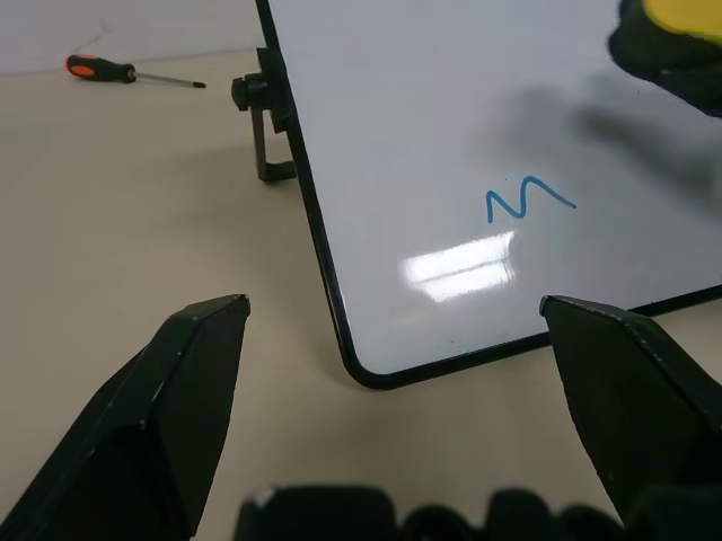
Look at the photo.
Out of the spot at pixel (x=509, y=127) and the spot at pixel (x=91, y=50), which is closer in?
=> spot at pixel (x=509, y=127)
In three-dimensional space, how far apart are the spot at pixel (x=618, y=286) and the spot at pixel (x=417, y=322) (inches)? Leave out the unit.
=> 3.3
How far does the spot at pixel (x=368, y=432) lie from the point of view of this shot (inches)? Leave out the unit.
=> 5.8
hey which is further back, the spot at pixel (x=386, y=499) or the spot at pixel (x=618, y=286)
=> spot at pixel (x=618, y=286)
the spot at pixel (x=417, y=322) further from lens than the spot at pixel (x=460, y=25)
=> Nope
how far between the spot at pixel (x=368, y=432) and the spot at pixel (x=460, y=25)
Answer in inches. Leave out the unit.
=> 6.7
how far the spot at pixel (x=386, y=499) from the spot at pixel (x=509, y=127)
Answer in inches. Leave out the unit.
=> 6.7
